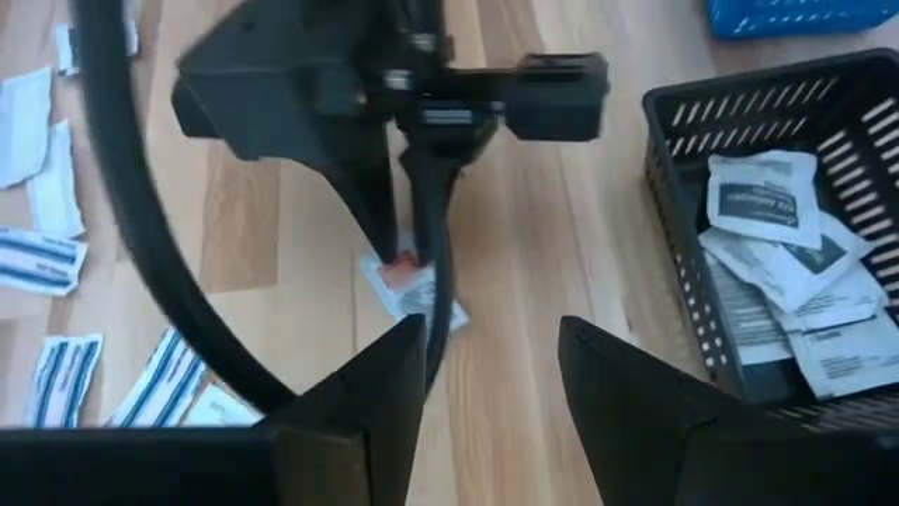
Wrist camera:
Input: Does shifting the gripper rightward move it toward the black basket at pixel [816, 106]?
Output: yes
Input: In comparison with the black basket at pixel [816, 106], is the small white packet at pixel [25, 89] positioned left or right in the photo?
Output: left
